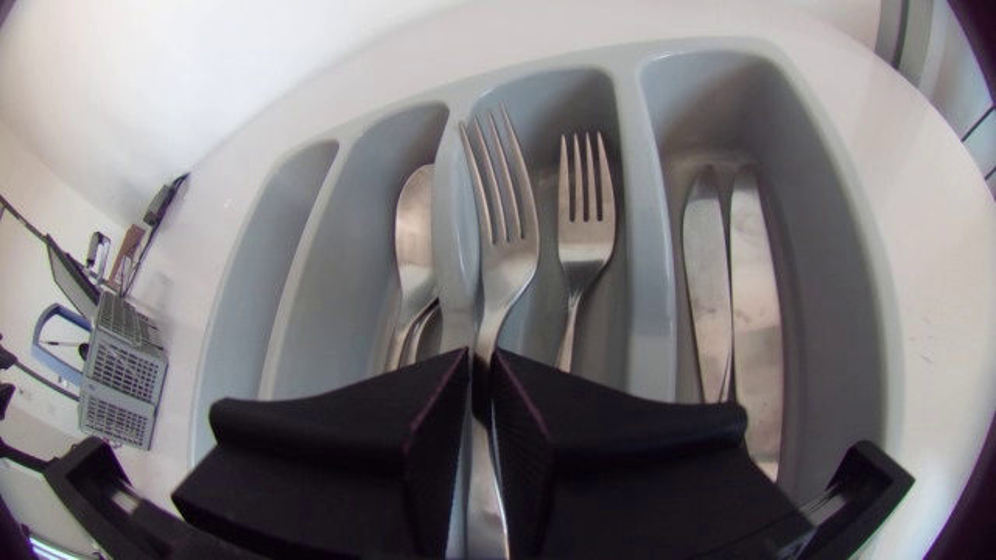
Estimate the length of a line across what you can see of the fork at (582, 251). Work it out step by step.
Actual size ≈ 2.0 cm
Opposite edges: (559, 251), (612, 252)
Size in pixels = √((612 - 559)² + (252 - 251)²) = 53 px
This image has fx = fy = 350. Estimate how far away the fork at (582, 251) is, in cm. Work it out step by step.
Distance = focal length × actual size / size in pixels = 350 × 2.0 / 53 = 13.2 cm
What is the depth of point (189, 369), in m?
0.26
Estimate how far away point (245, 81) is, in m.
0.53
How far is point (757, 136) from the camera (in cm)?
10.2
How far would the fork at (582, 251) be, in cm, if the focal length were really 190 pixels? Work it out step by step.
Distance = focal length × actual size / size in pixels = 190 × 2.0 / 53 = 7.2 cm
